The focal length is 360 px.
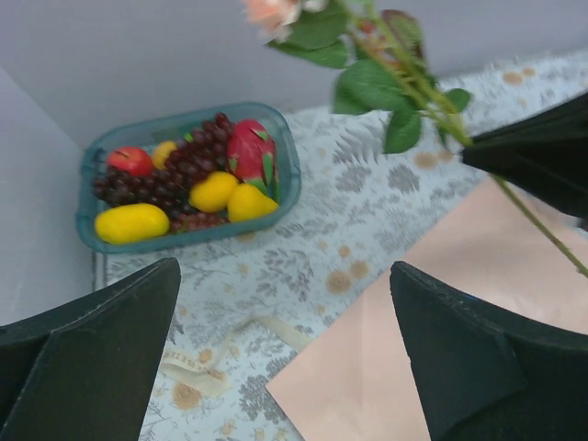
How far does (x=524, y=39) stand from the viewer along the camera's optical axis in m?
0.740

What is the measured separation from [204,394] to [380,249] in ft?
1.159

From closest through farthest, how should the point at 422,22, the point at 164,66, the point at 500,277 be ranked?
the point at 500,277 < the point at 164,66 < the point at 422,22

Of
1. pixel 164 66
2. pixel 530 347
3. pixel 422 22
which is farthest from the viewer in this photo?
pixel 422 22

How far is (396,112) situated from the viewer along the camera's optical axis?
9.16 inches

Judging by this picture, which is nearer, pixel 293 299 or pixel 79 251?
pixel 293 299

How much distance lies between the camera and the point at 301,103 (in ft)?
2.436

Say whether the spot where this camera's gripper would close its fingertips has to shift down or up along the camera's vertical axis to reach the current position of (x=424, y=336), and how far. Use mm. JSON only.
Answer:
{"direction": "down", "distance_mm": 18}

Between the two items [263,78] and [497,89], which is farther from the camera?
[497,89]

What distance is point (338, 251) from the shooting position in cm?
60.4

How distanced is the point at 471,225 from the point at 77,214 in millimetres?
651

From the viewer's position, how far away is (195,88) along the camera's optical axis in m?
0.664

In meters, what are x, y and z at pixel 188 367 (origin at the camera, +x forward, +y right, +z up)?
(0.512, -0.140, -0.206)

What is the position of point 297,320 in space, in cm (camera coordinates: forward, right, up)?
(55.9, 1.6, -14.9)

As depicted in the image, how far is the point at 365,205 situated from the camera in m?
0.638

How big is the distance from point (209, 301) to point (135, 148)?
30.9cm

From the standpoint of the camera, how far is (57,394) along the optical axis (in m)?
0.072

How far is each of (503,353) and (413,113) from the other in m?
0.196

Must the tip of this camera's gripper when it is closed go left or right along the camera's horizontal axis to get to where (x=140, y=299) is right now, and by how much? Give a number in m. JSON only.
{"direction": "left", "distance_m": 0.044}

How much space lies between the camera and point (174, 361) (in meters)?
0.509

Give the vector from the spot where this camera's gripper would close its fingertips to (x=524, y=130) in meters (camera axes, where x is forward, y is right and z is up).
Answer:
(0.077, 0.152, 0.077)

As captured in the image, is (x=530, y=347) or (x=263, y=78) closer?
(x=530, y=347)

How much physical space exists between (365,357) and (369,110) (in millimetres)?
407

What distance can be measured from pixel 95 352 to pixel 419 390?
99mm

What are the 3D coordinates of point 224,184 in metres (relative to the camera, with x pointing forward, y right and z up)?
(0.601, -0.103, 0.066)

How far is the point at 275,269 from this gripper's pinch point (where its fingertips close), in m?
0.453

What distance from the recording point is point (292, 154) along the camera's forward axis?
1.978ft
